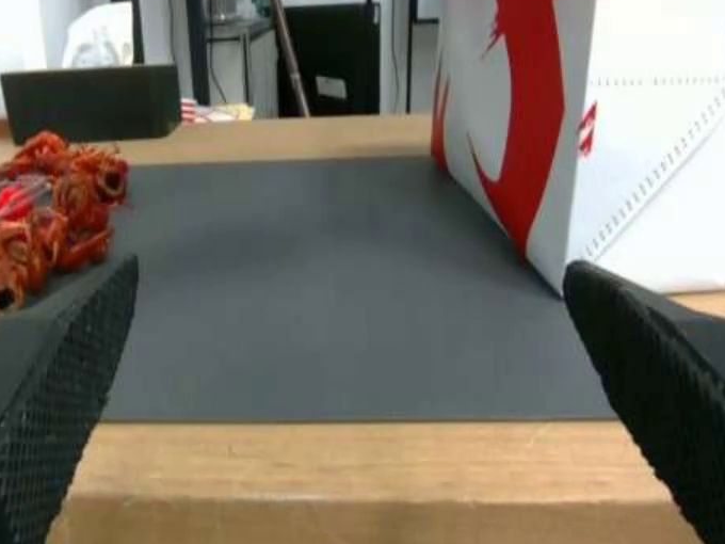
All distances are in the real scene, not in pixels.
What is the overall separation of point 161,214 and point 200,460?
0.290 meters

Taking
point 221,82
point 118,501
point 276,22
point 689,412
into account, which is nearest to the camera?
point 689,412

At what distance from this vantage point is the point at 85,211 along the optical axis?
41.6 centimetres

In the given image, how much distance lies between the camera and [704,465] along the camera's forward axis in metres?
0.088

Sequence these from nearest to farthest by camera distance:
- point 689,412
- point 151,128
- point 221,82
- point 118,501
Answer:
1. point 689,412
2. point 118,501
3. point 151,128
4. point 221,82

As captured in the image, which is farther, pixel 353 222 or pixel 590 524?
pixel 353 222

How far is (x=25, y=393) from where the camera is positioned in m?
0.074

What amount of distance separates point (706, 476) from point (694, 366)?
13mm

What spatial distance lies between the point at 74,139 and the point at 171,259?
0.445m

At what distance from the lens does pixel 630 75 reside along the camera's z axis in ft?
0.991

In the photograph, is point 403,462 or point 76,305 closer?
point 76,305

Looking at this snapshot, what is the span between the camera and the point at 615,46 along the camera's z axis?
296 mm

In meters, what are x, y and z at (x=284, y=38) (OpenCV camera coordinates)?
(-0.402, -0.885, 2.578)

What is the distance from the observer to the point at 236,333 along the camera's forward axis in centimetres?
30.3

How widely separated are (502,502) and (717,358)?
5.13 inches

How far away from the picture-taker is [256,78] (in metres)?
2.030

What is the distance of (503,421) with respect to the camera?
24.3 cm

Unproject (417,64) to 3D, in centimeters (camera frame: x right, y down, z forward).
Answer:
(26.4, -77.0, 259.1)

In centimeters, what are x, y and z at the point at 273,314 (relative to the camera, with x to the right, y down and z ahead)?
(-5.6, 2.0, 32.1)

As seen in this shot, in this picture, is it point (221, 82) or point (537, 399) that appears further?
point (221, 82)

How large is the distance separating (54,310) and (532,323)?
0.270 meters

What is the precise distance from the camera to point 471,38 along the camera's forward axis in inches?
15.91

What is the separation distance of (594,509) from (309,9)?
2629 mm
